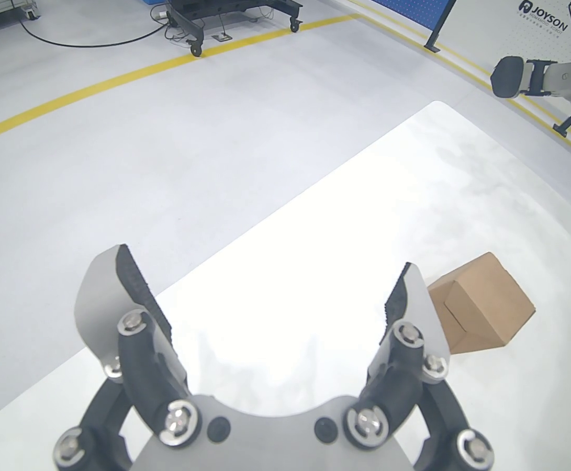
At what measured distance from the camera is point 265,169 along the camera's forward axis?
126.4 cm

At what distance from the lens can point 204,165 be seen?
3.952 feet

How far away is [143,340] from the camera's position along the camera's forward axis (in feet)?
0.24

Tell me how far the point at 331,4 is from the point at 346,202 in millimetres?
3336

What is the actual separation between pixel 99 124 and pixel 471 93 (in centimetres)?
280.6

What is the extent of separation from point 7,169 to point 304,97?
160.3 centimetres

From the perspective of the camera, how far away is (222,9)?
6.045ft

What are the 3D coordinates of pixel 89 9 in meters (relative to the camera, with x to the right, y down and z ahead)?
(-1.541, -1.801, 1.852)

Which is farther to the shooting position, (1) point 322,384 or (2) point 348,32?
(2) point 348,32

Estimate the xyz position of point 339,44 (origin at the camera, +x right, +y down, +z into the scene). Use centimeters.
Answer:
(45.6, -161.2, 217.9)

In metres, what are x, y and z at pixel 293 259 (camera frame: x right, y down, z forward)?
(0.011, 0.032, 0.327)

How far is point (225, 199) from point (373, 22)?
279.7 cm

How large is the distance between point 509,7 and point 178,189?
2.94m

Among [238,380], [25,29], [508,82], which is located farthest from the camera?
[25,29]

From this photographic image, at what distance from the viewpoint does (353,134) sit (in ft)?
5.08

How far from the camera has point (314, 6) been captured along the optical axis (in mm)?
2580

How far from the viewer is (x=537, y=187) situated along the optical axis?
54.6 cm

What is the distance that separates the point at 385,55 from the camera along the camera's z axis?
2238 millimetres

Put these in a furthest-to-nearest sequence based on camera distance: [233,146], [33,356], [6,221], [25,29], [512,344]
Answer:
1. [25,29]
2. [233,146]
3. [6,221]
4. [33,356]
5. [512,344]

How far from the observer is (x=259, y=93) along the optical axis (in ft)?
5.21

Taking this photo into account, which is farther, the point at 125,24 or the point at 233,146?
the point at 125,24

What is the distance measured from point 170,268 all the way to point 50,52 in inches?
70.78

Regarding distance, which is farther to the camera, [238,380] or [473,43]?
[473,43]
